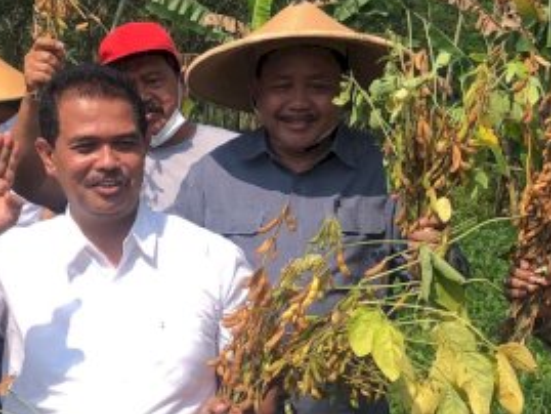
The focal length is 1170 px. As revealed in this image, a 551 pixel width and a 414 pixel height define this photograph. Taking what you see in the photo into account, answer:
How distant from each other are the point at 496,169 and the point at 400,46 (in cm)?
32

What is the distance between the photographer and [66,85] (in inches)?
92.1

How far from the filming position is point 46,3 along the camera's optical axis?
2474 mm

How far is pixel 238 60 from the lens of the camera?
3147 millimetres

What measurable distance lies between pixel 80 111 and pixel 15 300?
0.39m

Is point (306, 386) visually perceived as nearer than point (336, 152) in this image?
Yes

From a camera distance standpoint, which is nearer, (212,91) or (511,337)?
(511,337)

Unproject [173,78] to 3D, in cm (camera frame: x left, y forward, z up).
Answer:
(30, 340, 37)

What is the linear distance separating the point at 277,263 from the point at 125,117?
0.65m

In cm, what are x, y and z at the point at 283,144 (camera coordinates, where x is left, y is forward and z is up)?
(-2, 292, 16)

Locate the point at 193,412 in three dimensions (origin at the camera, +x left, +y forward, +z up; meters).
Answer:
(0.15, 2.19, -0.39)

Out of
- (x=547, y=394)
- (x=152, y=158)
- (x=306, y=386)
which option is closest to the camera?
(x=306, y=386)

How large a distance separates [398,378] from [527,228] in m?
0.37

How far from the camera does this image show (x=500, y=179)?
274 cm

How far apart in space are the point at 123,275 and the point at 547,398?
359 centimetres

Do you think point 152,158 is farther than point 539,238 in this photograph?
Yes

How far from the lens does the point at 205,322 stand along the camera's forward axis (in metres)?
2.24

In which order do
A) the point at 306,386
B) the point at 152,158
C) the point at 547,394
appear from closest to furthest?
1. the point at 306,386
2. the point at 152,158
3. the point at 547,394

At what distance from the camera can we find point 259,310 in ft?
6.86

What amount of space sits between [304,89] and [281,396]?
36.1 inches

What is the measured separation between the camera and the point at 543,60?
225 cm

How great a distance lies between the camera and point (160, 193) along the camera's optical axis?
10.8 ft

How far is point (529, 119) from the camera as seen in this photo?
215 centimetres
